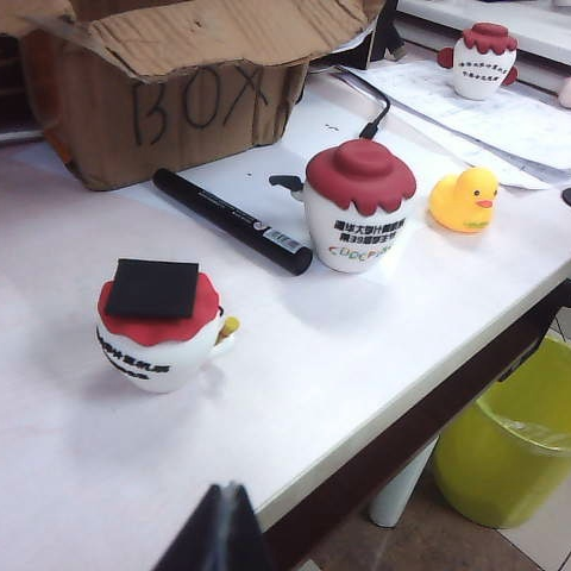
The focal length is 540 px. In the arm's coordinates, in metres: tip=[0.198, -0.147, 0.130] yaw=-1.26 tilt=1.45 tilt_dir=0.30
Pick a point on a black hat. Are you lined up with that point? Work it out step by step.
Black hat: pixel (154, 289)
Spot straight below the gripper: below the image
Offset right in the image ≈ -0.042 m
Offset up in the image ≈ 0.128 m
Image right, in the arm's axes = (cos(yaw), sin(yaw)) = (cos(-1.26), sin(-1.26)) = (0.306, -0.952)
Image up, in the arm's axes = (-sin(yaw), cos(yaw)) = (0.952, 0.306)
Move = offset right × image right + offset up × image up = -0.042 × (0.306, -0.952) + 0.128 × (0.952, 0.306) = (0.109, 0.079) m
Target = tip + move = (0.198, -0.147) + (0.109, 0.079) = (0.307, -0.068) m
Distance to move = √(0.109² + 0.079²) = 0.135 m
Lined up (within 0.02 m)? 0.135 ≥ 0.02, so no
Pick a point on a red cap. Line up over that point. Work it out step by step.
Red cap: pixel (358, 206)
Spot straight below the gripper: below the image
Offset right in the image ≈ 0.051 m
Offset up in the image ≈ 0.205 m
Image right, in the arm's axes = (cos(yaw), sin(yaw)) = (cos(-1.26), sin(-1.26)) = (0.306, -0.952)
Image up, in the arm's axes = (-sin(yaw), cos(yaw)) = (0.952, 0.306)
Move = offset right × image right + offset up × image up = 0.051 × (0.306, -0.952) + 0.205 × (0.952, 0.306) = (0.211, 0.014) m
Target = tip + move = (0.198, -0.147) + (0.211, 0.014) = (0.409, -0.133) m
Distance to move = √(0.211² + 0.014²) = 0.211 m
Lined up before moving (within 0.02 m)? 0.211 ≥ 0.02, so no
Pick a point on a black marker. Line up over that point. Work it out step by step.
Black marker: pixel (231, 219)
Spot straight below the gripper: below the image
Offset right in the image ≈ -0.020 m
Offset up in the image ≈ 0.254 m
Image right, in the arm's axes = (cos(yaw), sin(yaw)) = (cos(-1.26), sin(-1.26)) = (0.306, -0.952)
Image up, in the arm's axes = (-sin(yaw), cos(yaw)) = (0.952, 0.306)
Move = offset right × image right + offset up × image up = -0.020 × (0.306, -0.952) + 0.254 × (0.952, 0.306) = (0.236, 0.097) m
Target = tip + move = (0.198, -0.147) + (0.236, 0.097) = (0.434, -0.050) m
Distance to move = √(0.236² + 0.097²) = 0.255 m
Lined up before moving (within 0.02 m)? 0.255 ≥ 0.02, so no
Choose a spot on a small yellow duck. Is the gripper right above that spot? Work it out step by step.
Small yellow duck: pixel (463, 200)
Spot straight below the gripper: below the image
Offset right in the image ≈ 0.137 m
Offset up in the image ≈ 0.284 m
Image right, in the arm's axes = (cos(yaw), sin(yaw)) = (cos(-1.26), sin(-1.26)) = (0.306, -0.952)
Image up, in the arm's axes = (-sin(yaw), cos(yaw)) = (0.952, 0.306)
Move = offset right × image right + offset up × image up = 0.137 × (0.306, -0.952) + 0.284 × (0.952, 0.306) = (0.312, -0.044) m
Target = tip + move = (0.198, -0.147) + (0.312, -0.044) = (0.510, -0.191) m
Distance to move = √(0.312² + (-0.044)²) = 0.315 m
Lined up (within 0.02 m)? 0.315 ≥ 0.02, so no
